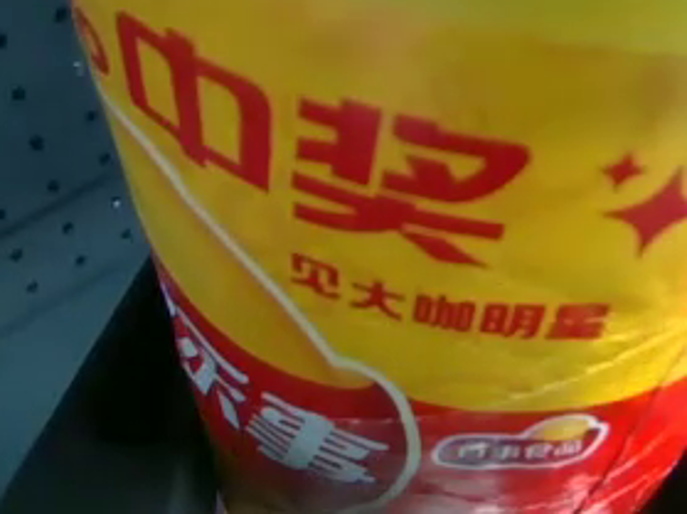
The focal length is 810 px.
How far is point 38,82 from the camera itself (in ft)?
0.991

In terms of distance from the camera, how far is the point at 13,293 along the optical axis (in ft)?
1.161

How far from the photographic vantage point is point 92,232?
14.41 inches

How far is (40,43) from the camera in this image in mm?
292

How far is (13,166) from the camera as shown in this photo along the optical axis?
31.6 centimetres

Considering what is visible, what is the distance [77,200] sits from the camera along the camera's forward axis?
0.350 m

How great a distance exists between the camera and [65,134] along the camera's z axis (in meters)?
0.325

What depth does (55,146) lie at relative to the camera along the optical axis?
0.326 meters

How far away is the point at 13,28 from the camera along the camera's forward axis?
11.06 inches
